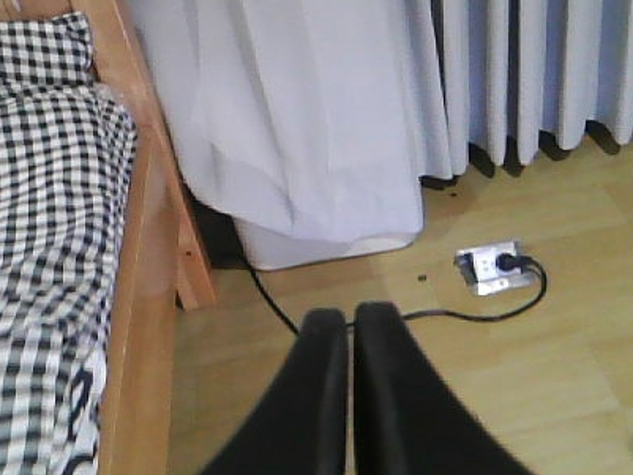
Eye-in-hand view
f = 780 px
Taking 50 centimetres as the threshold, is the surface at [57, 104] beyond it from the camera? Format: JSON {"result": true}
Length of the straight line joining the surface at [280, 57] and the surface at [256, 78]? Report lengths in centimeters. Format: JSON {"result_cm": 5}
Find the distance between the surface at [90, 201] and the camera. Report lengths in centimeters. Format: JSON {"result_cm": 90}
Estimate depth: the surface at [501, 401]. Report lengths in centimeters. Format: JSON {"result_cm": 123}
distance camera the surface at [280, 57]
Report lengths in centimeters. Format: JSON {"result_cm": 123}
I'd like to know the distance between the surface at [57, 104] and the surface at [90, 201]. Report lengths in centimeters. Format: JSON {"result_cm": 18}
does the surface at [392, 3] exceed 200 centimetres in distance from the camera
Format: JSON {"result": false}
